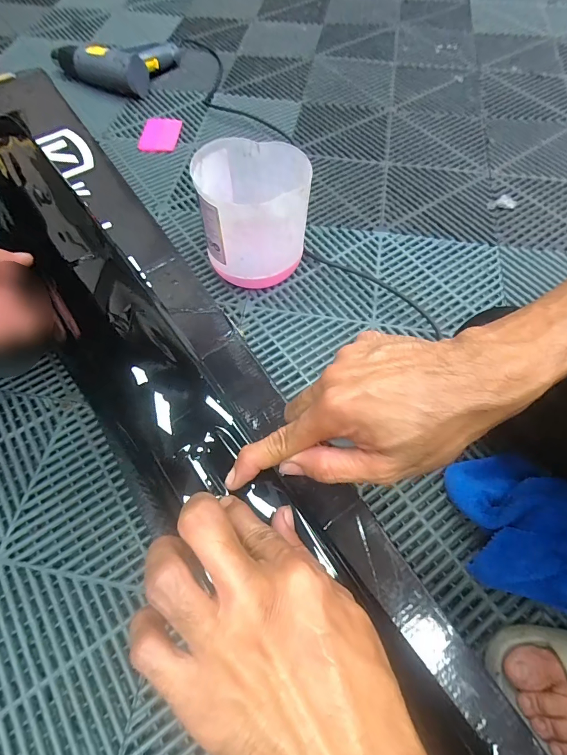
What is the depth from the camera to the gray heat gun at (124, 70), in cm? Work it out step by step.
Edge pixels: (51, 57), (180, 55)
Real size across the line of sight ≈ 30.1 cm
Apparent size = √((180 - 51)² + (57 - 55)²) = 129 px
Focal length ≈ 390 px
Distance from the camera = focal length × real size / apparent size = 390 × 30.1 / 129 = 91.0 cm
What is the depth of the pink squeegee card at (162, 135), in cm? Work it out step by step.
Edge pixels: (140, 136), (180, 136)
Real size across the line of sight ≈ 8.3 cm
Apparent size = 180 - 140 = 40 px
Distance from the camera = focal length × real size / apparent size = 390 × 8.3 / 40 = 80.9 cm
